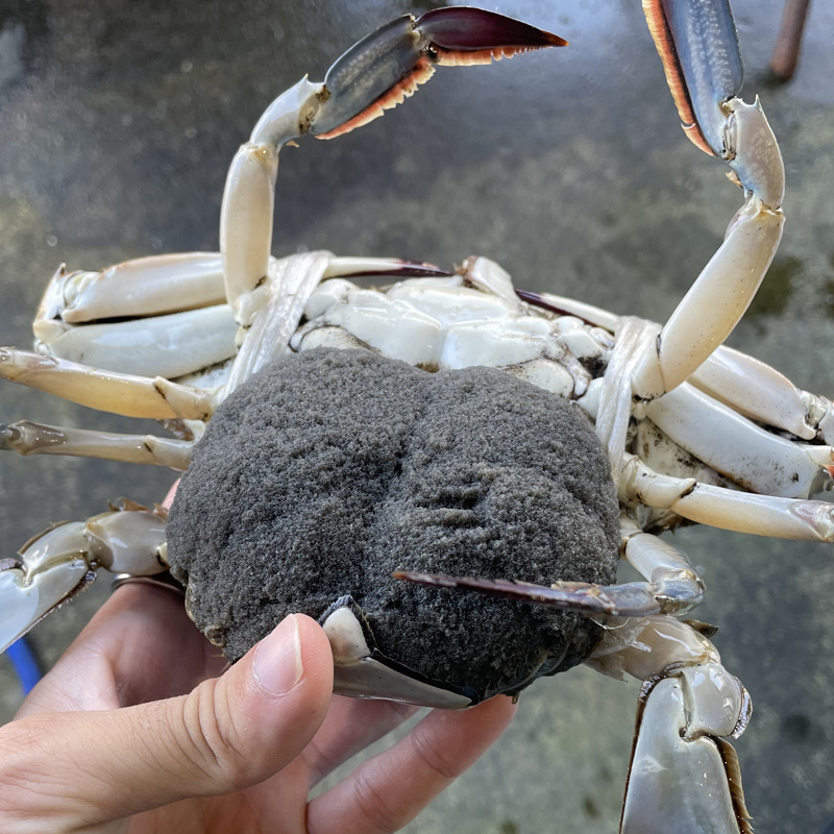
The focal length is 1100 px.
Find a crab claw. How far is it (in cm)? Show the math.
Position in the image: (415, 60)
Edge pixels: (311, 127), (557, 35)
Span in pixels = √((557 - 311)² + (127 - 35)²) = 263 px
True span ≈ 5.3 cm
Distance = focal length · true span / span in pixels = 1100 · 5.3 / 263 = 22.2 cm
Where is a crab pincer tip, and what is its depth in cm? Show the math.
Position in the image: (480, 34)
Edge pixels: (415, 27), (566, 42)
Span in pixels = √((566 - 415)² + (42 - 27)²) = 152 px
True span ≈ 3.1 cm
Distance = focal length · true span / span in pixels = 1100 · 3.1 / 152 = 22.4 cm
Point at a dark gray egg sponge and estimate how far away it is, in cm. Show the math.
Position in the image: (396, 506)
Edge pixels: (180, 487), (618, 537)
Span in pixels = √((618 - 180)² + (537 - 487)²) = 441 px
True span ≈ 7.9 cm
Distance = focal length · true span / span in pixels = 1100 · 7.9 / 441 = 19.7 cm
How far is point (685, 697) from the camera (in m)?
0.200
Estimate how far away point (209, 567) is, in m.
0.201
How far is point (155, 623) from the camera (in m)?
0.244
